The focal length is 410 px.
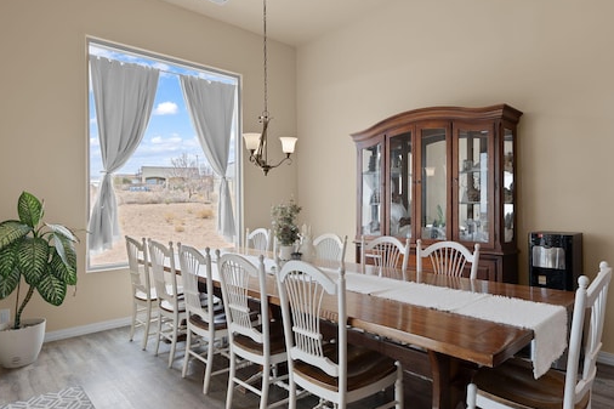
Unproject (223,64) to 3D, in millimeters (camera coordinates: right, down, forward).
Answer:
(-1029, -1750, 5275)

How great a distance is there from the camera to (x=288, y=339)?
2.20 meters

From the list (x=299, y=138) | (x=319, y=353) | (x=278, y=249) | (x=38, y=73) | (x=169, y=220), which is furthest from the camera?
(x=299, y=138)

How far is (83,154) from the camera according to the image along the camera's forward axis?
4.30 m

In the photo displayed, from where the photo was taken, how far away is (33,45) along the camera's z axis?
4.03 metres

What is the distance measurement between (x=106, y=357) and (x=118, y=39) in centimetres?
316

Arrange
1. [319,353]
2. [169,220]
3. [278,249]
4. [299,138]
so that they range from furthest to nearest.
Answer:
[299,138] > [169,220] > [278,249] > [319,353]

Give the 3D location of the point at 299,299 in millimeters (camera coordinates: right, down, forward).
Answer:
(-35, 475, 2083)

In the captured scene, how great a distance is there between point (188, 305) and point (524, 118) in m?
3.23

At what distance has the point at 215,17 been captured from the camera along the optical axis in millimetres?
5139

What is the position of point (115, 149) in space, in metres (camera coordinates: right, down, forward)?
(-1.97, -0.57, 4.46)

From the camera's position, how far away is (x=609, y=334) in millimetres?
3110

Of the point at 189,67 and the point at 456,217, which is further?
the point at 189,67

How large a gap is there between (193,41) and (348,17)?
1.90 m

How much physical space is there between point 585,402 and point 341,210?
3772mm

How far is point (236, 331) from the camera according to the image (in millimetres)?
2696

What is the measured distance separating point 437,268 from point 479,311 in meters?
1.45

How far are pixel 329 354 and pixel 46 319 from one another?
3.16m

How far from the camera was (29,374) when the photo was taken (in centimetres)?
338

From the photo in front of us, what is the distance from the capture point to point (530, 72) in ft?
11.5

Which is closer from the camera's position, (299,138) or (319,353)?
(319,353)

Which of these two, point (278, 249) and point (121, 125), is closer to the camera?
point (278, 249)

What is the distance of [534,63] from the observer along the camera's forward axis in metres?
3.47
